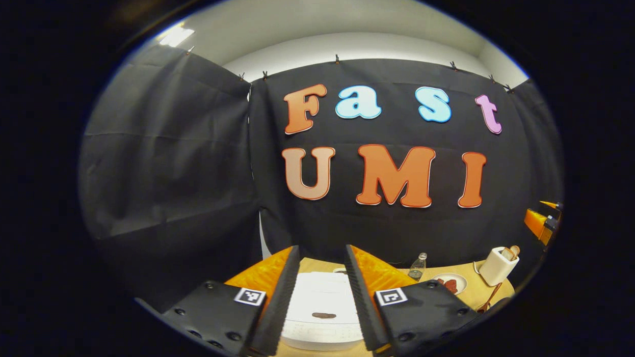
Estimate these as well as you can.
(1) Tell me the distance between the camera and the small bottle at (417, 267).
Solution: roughly 36.2 centimeters
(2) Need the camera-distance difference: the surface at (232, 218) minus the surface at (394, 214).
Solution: roughly 16.0 centimeters
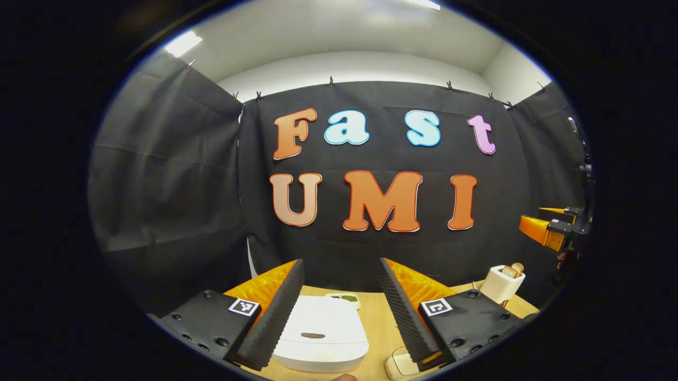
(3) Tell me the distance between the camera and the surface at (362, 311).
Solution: roughly 49.6 centimeters
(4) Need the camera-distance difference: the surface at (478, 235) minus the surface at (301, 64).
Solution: roughly -36.1 centimeters
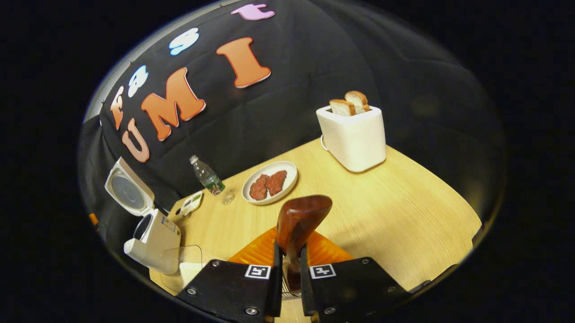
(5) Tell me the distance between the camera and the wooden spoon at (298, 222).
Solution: roughly 7.5 centimeters
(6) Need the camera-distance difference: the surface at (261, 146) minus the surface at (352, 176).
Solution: roughly 33.5 centimeters
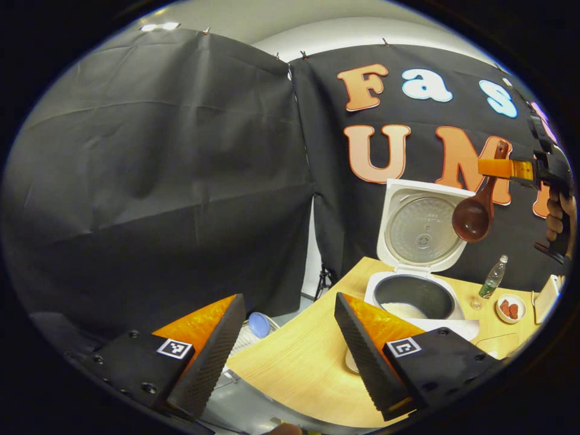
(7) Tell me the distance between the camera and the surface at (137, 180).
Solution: roughly 38.0 centimeters
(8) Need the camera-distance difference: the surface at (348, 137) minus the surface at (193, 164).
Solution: roughly 34.3 centimeters
